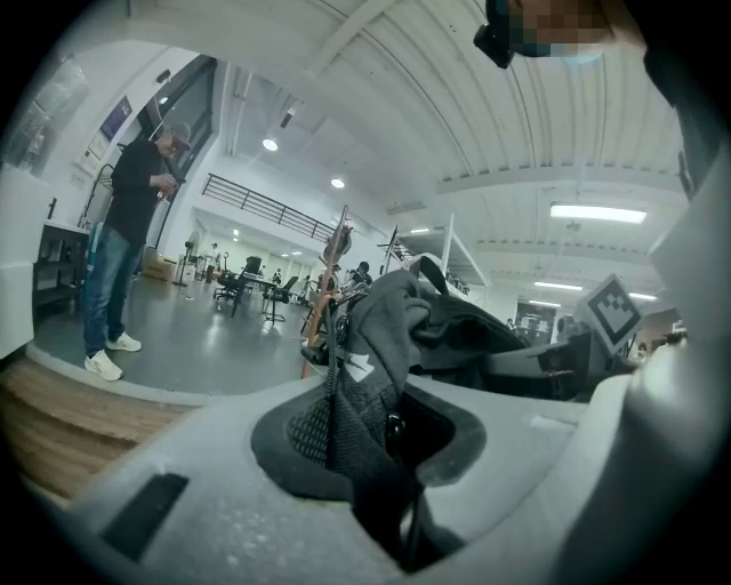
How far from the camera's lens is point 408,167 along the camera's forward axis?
1838mm

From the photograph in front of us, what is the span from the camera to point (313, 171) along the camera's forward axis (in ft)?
18.656

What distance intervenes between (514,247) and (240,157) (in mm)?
8557

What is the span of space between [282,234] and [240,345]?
17.712 feet

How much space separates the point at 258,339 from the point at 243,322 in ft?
2.501

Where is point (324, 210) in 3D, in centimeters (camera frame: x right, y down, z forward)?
(-178.2, -344.8, 713.4)

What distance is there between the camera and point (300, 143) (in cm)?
438.9

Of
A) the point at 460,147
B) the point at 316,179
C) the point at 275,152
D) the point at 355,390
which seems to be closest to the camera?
the point at 355,390

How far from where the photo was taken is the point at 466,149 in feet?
4.627

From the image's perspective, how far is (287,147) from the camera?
4551 mm

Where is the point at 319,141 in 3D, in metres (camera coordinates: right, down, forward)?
(-1.428, -4.594, 4.283)

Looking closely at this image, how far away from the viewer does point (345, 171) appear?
5563 mm

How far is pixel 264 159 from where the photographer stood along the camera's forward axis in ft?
16.135

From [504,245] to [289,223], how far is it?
6.974m

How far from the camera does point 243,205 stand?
4994 mm

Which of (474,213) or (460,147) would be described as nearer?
(460,147)

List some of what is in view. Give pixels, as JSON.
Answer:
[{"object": "coat rack", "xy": [322, 301]}]

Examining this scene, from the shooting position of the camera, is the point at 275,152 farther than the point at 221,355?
Yes
